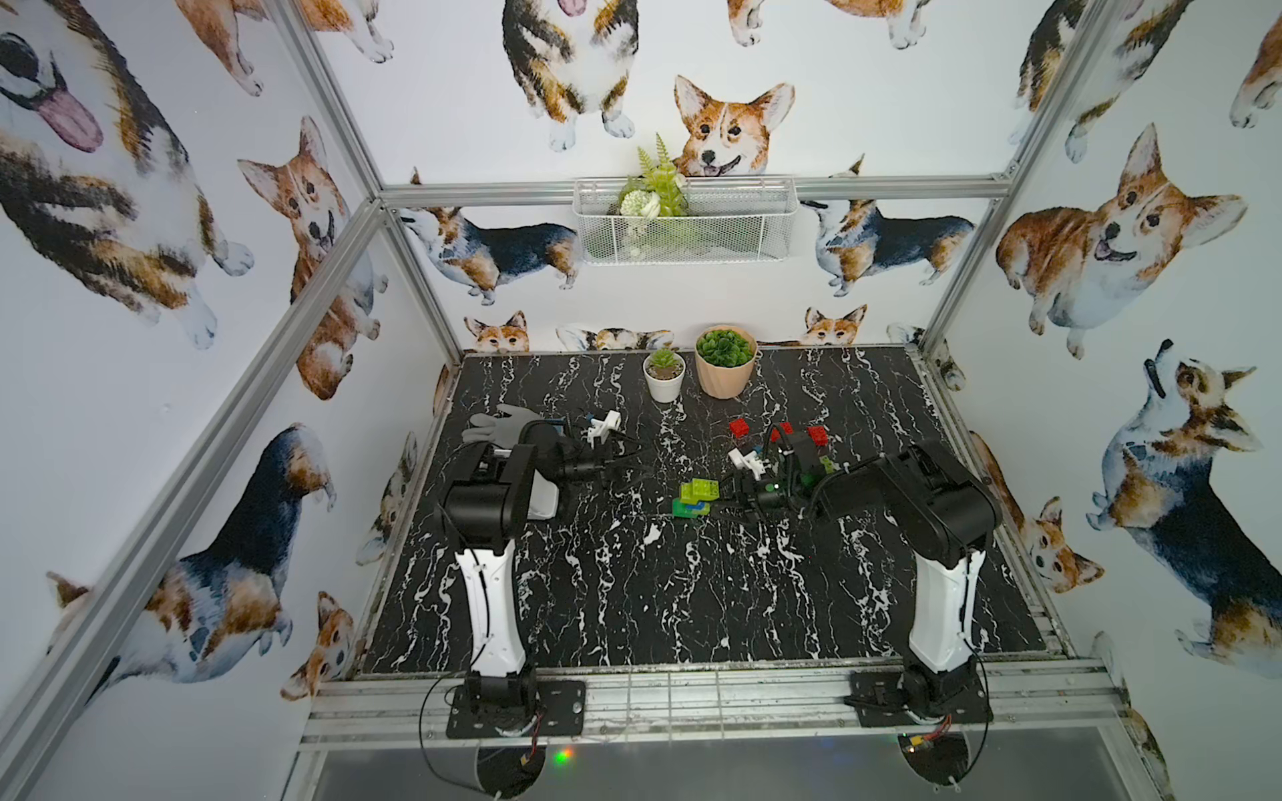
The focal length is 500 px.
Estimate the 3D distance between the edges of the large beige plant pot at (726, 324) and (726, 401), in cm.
17.1
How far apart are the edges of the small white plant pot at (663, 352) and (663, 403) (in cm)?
12.4
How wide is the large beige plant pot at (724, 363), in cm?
13.1
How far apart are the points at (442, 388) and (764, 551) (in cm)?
85.7
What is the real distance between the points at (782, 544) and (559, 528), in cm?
41.9
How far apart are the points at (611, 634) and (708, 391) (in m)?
0.543
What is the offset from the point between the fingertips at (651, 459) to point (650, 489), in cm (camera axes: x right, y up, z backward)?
-0.5, -7.2, -9.0
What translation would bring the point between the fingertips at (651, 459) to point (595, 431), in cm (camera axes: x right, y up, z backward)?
-10.5, 5.0, -1.9
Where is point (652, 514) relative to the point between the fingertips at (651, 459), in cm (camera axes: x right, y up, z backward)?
-0.1, -11.3, -5.4
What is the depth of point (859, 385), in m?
1.171
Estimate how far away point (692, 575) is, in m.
0.886
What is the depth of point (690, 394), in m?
1.158
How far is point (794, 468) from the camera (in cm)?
83.7
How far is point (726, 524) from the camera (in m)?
0.949
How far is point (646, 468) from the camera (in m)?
0.951
